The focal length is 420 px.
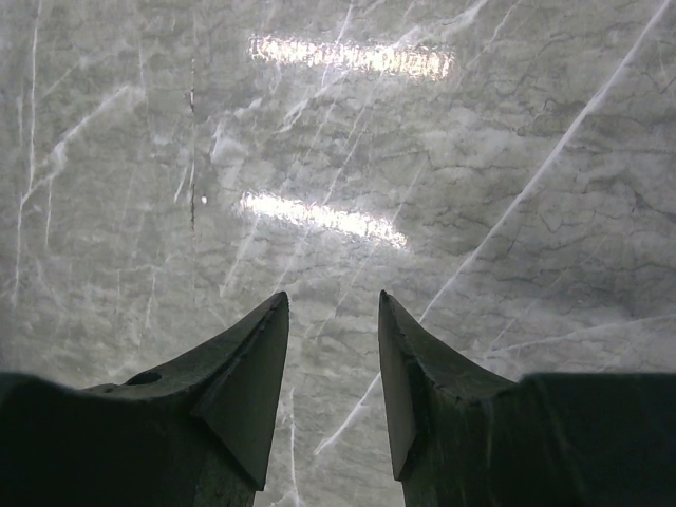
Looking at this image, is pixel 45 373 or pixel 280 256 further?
pixel 45 373

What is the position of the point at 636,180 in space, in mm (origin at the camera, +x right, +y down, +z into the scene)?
(112, -27, 158)

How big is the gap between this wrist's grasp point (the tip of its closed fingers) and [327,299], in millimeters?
79

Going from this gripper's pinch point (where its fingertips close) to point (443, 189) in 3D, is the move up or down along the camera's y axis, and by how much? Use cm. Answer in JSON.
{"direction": "up", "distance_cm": 4.6}

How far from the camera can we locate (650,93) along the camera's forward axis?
14.9 centimetres

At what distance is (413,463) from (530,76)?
5.93 inches

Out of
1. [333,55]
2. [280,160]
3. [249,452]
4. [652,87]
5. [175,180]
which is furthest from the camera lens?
[175,180]

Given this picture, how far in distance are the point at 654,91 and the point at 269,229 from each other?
0.589 feet

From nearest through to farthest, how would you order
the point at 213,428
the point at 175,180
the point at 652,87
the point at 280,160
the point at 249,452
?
the point at 213,428, the point at 249,452, the point at 652,87, the point at 280,160, the point at 175,180

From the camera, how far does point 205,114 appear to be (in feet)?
0.734

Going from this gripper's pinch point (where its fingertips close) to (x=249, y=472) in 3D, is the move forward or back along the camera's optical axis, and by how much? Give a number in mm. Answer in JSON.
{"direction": "back", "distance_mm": 53}

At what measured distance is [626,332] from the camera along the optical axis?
17.5cm

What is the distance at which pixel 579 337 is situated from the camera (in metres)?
0.183

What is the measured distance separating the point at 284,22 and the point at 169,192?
0.120 meters

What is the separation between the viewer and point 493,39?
0.534ft

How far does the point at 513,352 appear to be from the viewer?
197 mm

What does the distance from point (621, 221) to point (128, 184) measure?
0.268 m

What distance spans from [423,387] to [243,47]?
19.4 centimetres

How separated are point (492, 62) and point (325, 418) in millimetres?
212

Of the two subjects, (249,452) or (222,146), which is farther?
(222,146)

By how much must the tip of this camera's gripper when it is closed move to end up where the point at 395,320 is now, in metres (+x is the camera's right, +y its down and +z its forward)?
(0.019, 0.000, -0.037)

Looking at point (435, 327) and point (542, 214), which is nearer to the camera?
point (542, 214)

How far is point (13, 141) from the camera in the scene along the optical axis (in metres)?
0.292

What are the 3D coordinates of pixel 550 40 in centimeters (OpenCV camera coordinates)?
(7.7, -8.0, 15.6)

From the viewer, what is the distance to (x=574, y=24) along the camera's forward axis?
5.96 inches

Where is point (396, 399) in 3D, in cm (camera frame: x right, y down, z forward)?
(1.1, 3.4, 9.4)

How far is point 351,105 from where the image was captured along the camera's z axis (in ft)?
0.630
